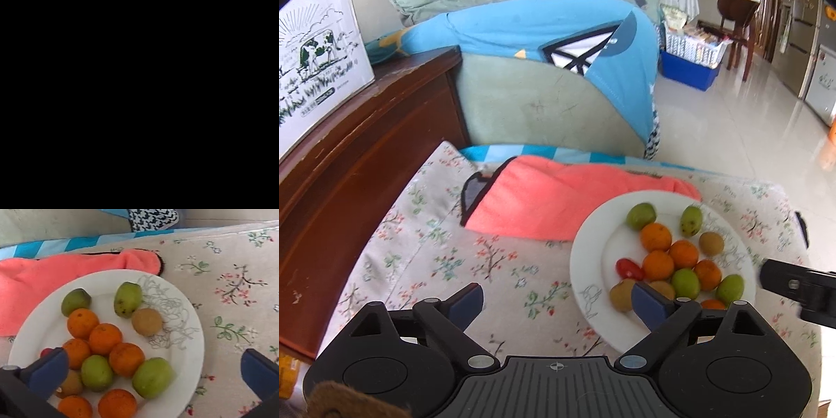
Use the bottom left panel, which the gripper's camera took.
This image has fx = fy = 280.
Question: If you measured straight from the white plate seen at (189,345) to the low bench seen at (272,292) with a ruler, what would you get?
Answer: 11.0 centimetres

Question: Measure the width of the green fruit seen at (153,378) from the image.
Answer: 3.7 centimetres

